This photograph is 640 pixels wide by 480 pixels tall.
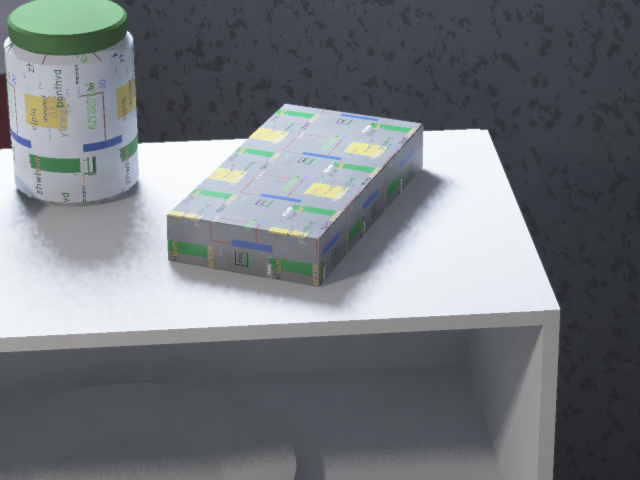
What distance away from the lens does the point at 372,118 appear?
5.200 ft

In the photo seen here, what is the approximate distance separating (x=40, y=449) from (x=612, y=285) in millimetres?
526

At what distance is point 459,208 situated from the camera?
60.18 inches

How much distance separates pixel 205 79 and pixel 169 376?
47.9 cm

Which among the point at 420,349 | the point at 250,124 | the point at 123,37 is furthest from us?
the point at 250,124

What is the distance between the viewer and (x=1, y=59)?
519.3 cm

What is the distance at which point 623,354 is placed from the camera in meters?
1.88

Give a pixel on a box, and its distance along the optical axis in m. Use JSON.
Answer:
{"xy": [296, 194], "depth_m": 1.469}

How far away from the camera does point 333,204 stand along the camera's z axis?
1.45 metres

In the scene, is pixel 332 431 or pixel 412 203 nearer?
pixel 412 203

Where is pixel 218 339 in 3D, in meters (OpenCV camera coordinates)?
(-0.063, 0.062, 1.379)

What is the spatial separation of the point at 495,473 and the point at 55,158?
15.23 inches

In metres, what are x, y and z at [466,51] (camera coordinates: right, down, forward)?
(0.125, -0.160, 1.883)

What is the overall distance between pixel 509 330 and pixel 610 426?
0.42 meters

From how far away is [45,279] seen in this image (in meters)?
1.44

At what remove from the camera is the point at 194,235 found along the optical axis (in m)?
1.44

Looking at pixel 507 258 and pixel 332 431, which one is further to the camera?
pixel 332 431

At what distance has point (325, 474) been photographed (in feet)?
5.22
